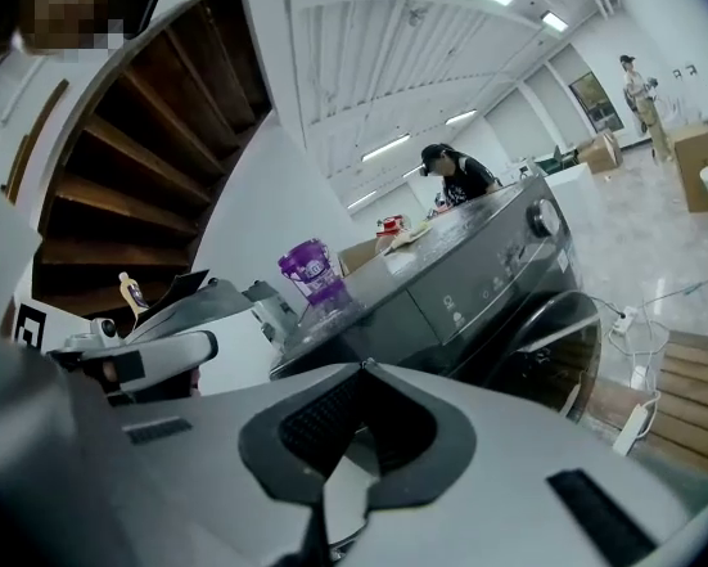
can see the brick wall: no
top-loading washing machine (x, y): top-loading washing machine not found
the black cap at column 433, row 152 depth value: 45.6 in
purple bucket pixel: column 315, row 274
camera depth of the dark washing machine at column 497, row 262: 9.1 in
